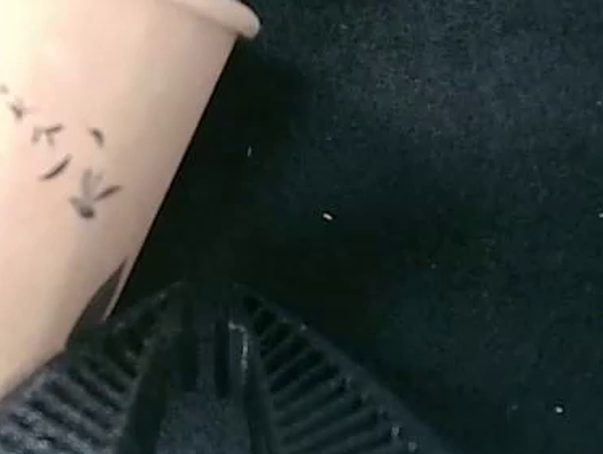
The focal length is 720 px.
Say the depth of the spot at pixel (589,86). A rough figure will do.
roughly 0.14 m

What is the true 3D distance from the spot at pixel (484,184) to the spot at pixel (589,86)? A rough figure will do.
roughly 0.03 m

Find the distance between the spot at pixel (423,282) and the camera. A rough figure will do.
roughly 0.15 m

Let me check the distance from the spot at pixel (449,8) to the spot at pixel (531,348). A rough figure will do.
roughly 0.07 m

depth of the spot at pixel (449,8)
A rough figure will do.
roughly 0.14 m

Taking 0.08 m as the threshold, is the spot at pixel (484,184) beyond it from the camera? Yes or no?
yes

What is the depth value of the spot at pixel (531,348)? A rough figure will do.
roughly 0.15 m

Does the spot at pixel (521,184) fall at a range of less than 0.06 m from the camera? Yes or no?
no

